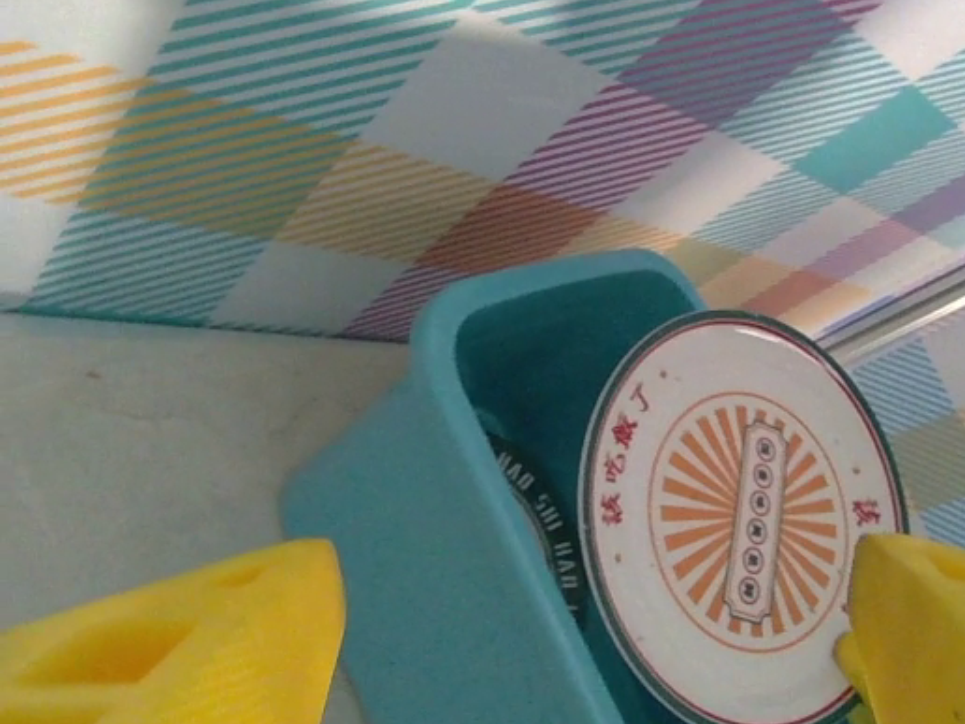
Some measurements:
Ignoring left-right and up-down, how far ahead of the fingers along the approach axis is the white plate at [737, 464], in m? about 0.202 meters
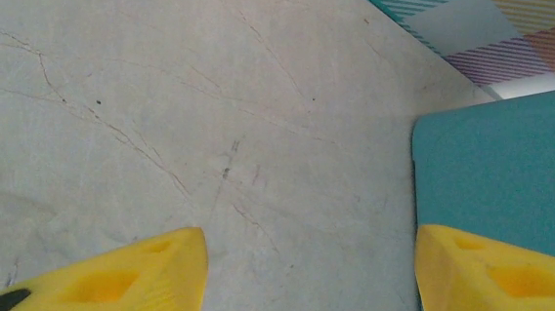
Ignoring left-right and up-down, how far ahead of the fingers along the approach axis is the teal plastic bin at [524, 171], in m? about 0.162 meters
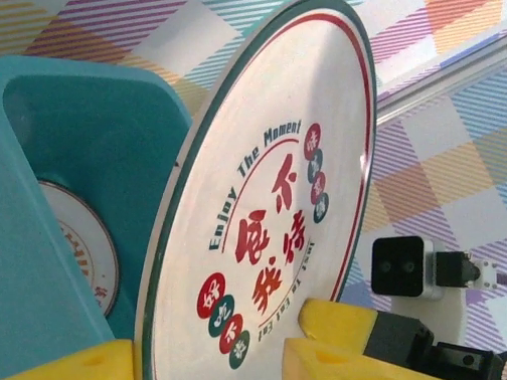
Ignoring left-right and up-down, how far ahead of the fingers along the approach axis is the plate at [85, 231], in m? about 0.324 meters
